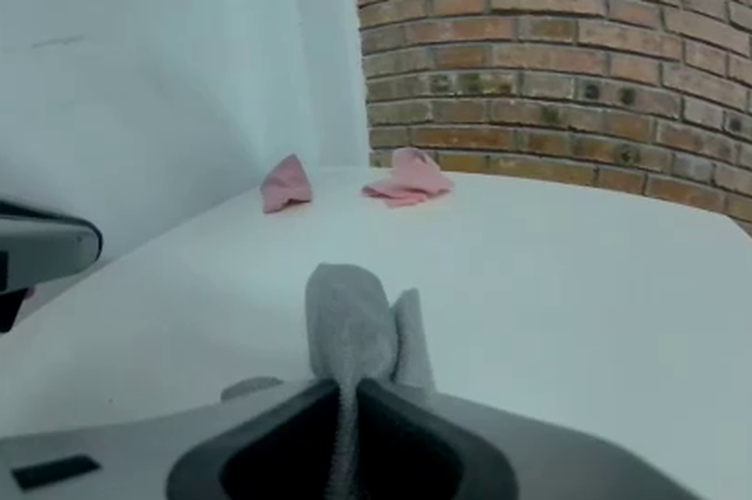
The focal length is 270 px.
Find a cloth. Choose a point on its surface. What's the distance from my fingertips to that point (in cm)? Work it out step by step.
Where the fingertips would meet: pixel (332, 374), depth ≈ 10.7 cm
Cloth: pixel (287, 187), depth ≈ 37.5 cm
Forward = object depth - fingertip depth = 37.5 - 10.7 = 26.8 cm
Right of the fingertips ≈ -8.0 cm
Down from the fingertips ≈ -13.4 cm
Distance = √(forward² + right² + down²) = √(26.8² + (-8.0)² + (-13.4)²) = 31.0 cm
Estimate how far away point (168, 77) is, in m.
0.375
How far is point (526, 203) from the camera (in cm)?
30.0
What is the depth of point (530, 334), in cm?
14.1
